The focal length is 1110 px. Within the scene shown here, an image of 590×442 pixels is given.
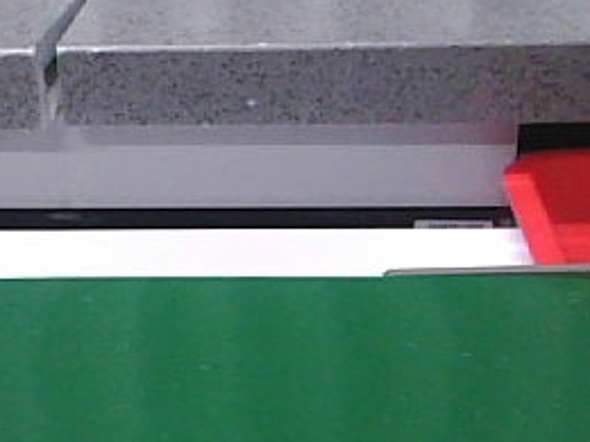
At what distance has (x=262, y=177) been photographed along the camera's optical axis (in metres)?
0.555

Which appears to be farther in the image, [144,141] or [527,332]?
[144,141]

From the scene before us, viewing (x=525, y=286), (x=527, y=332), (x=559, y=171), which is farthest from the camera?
(x=559, y=171)

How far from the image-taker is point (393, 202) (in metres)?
0.562

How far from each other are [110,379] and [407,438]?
8.8 centimetres

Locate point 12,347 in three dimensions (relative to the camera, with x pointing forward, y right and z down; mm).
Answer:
(334, -86, 39)

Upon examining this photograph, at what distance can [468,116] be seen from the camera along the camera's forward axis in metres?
0.524

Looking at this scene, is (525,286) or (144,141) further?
(144,141)

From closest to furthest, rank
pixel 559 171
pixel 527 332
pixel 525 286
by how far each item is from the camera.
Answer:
pixel 527 332 → pixel 525 286 → pixel 559 171

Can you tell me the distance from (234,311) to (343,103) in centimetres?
19.2

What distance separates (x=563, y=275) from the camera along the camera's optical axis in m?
0.371

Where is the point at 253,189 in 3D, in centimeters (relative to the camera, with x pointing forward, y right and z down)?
(55.9, -2.1, -1.6)

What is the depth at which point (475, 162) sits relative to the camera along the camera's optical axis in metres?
0.547

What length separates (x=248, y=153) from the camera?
0.547m

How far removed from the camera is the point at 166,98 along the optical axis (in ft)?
1.710

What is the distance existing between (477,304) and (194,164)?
0.229 m

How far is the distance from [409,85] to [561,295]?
18.1cm

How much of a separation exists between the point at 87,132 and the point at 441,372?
0.893 feet

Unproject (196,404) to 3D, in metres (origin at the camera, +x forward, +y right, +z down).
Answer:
(0.310, -0.028, 0.052)

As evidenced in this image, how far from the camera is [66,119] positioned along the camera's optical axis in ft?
1.727

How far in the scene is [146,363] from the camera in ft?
1.072

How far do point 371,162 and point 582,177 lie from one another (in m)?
0.099
